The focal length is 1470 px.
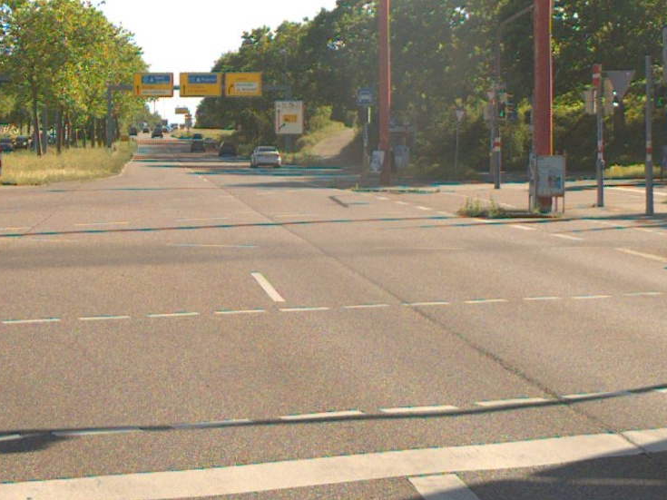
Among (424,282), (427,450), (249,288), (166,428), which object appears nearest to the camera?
(427,450)

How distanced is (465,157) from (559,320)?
65716mm

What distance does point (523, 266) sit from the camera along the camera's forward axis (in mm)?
19408

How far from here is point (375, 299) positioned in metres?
15.0

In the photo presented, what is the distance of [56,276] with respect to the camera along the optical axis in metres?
16.9

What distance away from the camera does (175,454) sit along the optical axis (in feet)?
24.4

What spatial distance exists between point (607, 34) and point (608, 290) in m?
56.6

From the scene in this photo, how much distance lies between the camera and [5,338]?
11.7 metres

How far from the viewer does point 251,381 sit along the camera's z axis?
973 centimetres

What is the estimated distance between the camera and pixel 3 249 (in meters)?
20.9

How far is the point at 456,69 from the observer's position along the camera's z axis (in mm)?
77436

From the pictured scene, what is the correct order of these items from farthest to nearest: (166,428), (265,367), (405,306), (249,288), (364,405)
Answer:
(249,288) → (405,306) → (265,367) → (364,405) → (166,428)

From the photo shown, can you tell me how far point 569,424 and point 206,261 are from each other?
11.1 m

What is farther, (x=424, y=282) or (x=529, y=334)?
(x=424, y=282)

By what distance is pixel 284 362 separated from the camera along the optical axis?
35.1ft

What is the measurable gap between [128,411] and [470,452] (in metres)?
2.13

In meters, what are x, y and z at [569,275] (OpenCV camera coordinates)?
(2.83, 0.28, 18.20)

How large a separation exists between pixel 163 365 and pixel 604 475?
4.19 m

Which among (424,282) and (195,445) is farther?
(424,282)

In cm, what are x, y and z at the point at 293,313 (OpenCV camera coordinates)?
(-38, 57, 1380)

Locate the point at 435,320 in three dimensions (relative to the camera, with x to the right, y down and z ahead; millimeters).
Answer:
(903, 604, 13434)

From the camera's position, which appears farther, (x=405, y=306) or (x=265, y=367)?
(x=405, y=306)

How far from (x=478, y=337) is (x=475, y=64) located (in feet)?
216
